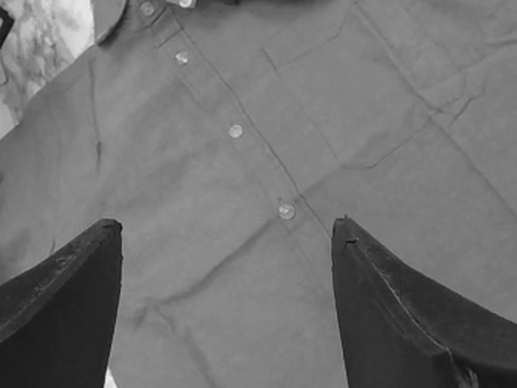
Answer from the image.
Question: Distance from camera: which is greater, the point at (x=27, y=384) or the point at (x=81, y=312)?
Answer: The point at (x=81, y=312).

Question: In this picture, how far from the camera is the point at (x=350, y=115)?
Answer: Approx. 448 millimetres.

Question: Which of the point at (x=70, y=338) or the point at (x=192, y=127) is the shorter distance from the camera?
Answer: The point at (x=70, y=338).

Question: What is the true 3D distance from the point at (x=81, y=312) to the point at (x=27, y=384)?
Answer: Approx. 27 millimetres.

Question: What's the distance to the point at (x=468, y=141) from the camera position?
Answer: Approx. 402 millimetres.

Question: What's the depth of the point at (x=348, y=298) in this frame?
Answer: Approx. 126 millimetres.

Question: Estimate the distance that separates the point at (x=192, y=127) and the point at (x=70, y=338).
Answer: Approx. 408 millimetres.

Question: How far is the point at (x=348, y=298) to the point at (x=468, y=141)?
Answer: Approx. 307 millimetres.

